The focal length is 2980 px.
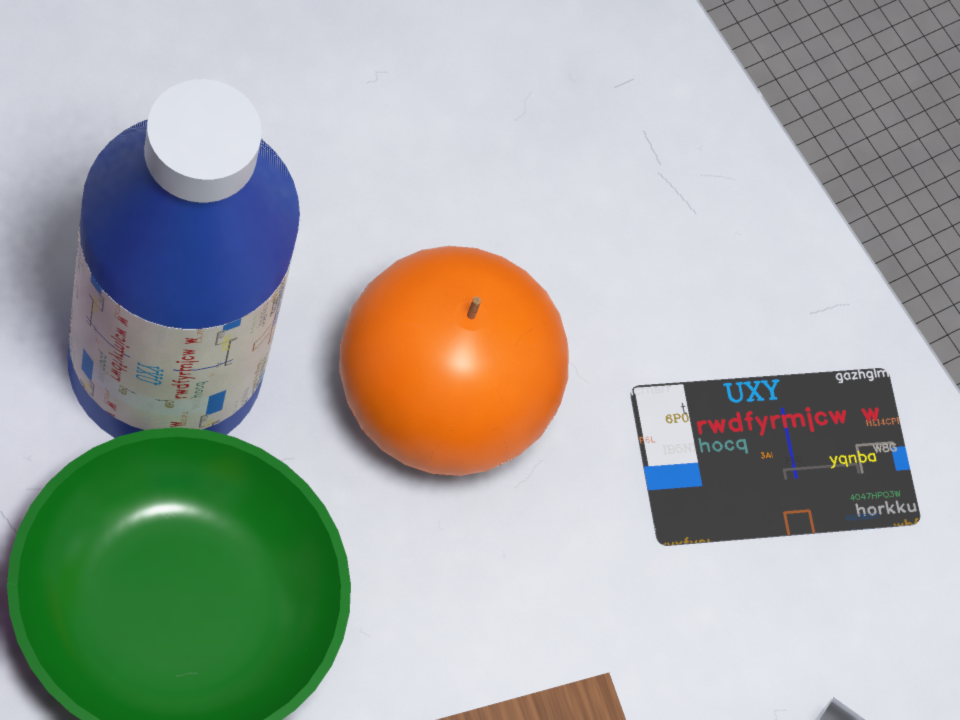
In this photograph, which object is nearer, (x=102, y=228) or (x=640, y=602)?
(x=102, y=228)

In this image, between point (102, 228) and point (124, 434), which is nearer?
point (102, 228)

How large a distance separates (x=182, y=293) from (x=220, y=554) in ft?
0.36

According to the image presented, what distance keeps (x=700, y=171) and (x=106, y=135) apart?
19.3cm

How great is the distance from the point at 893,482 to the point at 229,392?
0.21 m

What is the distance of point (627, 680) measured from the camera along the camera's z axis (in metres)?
0.90

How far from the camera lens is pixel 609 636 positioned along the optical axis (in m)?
0.90

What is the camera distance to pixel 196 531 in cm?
89.1

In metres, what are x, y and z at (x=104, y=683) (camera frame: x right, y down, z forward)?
(-0.109, 0.094, 0.864)

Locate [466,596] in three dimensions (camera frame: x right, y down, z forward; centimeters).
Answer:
(-0.4, 7.1, 90.0)

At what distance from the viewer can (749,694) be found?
2.960 ft

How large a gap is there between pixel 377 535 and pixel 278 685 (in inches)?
2.43

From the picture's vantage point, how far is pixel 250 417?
2.996 ft

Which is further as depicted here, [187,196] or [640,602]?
[640,602]

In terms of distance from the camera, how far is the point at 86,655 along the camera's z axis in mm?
868

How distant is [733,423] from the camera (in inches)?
36.94

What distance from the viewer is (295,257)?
0.94 metres
